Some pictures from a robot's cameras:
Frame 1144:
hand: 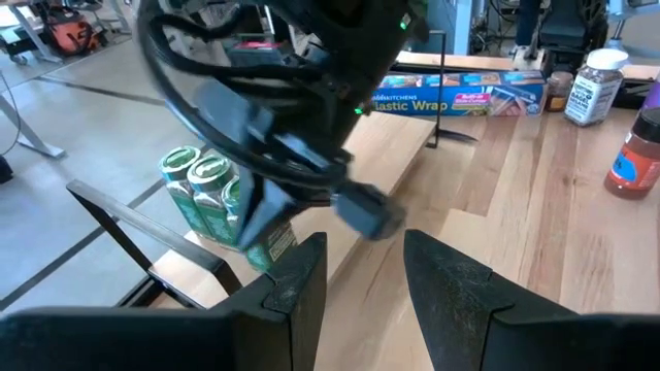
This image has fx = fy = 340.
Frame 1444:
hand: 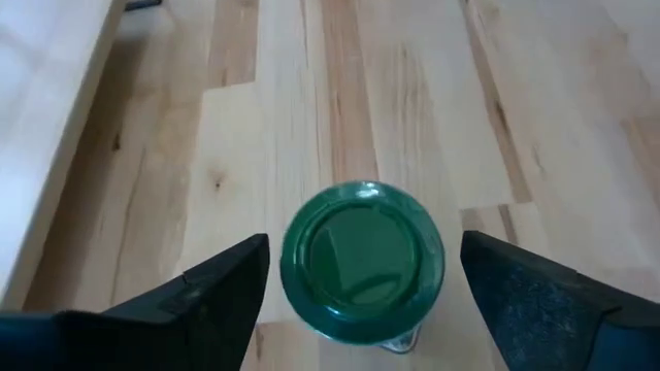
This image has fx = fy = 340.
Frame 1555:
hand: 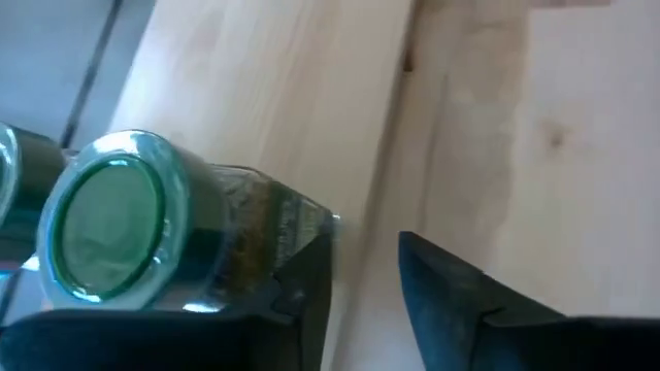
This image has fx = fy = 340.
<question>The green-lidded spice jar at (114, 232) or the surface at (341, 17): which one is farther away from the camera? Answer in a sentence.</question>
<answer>The surface at (341, 17) is further away.</answer>
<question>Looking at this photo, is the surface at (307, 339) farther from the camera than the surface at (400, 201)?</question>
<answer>No.</answer>
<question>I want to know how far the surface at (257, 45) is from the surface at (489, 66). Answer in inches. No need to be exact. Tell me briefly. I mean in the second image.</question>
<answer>Looks like 7 inches.</answer>
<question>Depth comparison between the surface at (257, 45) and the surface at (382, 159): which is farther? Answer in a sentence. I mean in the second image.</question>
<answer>That's the surface at (257, 45).</answer>
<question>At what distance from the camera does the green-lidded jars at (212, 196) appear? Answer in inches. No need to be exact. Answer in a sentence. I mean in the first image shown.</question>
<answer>It's about 12 inches away.</answer>
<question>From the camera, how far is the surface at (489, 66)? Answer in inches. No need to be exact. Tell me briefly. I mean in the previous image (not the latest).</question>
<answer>9 inches from the camera.</answer>
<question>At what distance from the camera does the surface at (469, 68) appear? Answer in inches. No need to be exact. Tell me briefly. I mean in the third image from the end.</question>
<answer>27 inches from the camera.</answer>
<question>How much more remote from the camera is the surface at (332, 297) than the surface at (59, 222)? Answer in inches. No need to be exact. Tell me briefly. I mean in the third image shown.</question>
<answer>Roughly 3 inches farther from the camera.</answer>
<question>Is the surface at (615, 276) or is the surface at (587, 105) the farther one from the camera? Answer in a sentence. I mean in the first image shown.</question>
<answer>It would be the surface at (587, 105).</answer>
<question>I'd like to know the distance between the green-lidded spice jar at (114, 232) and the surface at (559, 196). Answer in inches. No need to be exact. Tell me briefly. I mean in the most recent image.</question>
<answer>Just about 8 inches.</answer>
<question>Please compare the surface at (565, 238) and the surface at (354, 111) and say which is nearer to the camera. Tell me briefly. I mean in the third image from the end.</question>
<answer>The surface at (354, 111), I think.</answer>
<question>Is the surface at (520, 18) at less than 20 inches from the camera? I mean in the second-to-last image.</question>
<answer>Yes.</answer>
